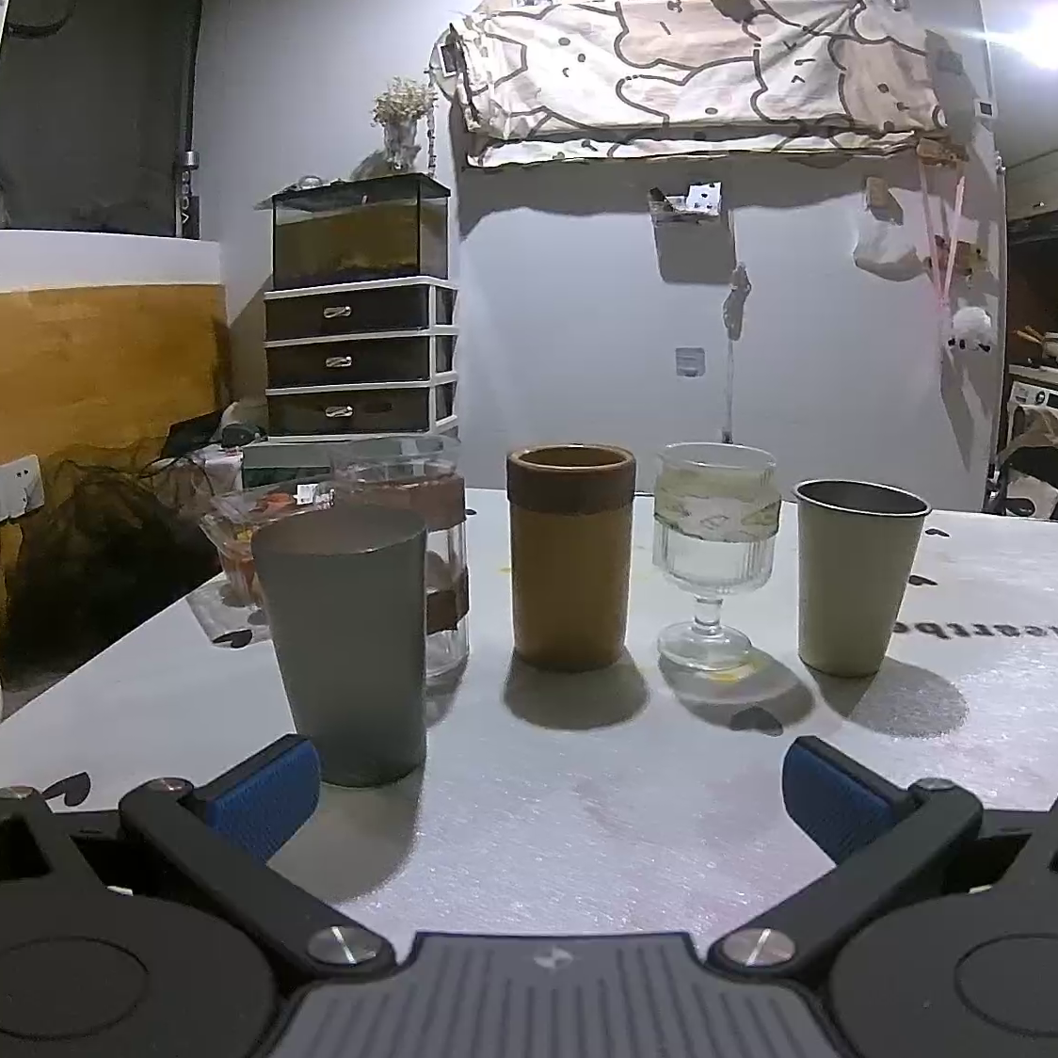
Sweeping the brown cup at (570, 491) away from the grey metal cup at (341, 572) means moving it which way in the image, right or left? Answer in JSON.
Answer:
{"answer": "right"}
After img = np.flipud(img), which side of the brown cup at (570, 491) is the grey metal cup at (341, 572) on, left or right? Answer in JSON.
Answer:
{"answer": "left"}
